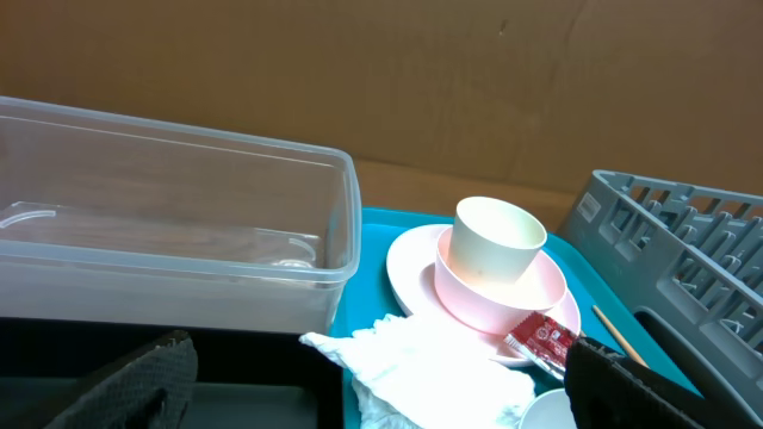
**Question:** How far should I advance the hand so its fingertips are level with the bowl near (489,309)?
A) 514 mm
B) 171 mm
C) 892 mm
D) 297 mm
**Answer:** B

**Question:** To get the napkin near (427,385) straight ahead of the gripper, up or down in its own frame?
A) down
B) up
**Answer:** A

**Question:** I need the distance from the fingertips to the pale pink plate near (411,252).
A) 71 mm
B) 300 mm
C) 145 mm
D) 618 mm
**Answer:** B

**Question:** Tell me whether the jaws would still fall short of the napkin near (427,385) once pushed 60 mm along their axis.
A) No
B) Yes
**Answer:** B

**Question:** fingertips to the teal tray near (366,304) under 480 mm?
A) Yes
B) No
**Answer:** A

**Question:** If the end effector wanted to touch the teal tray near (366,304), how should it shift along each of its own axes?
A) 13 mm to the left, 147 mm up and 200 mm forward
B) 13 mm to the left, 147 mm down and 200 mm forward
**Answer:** B

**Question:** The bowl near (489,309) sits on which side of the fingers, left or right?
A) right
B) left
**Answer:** A

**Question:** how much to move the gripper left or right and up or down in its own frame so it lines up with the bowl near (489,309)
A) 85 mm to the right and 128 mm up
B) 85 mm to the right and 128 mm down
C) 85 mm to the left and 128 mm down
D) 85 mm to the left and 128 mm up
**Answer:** B

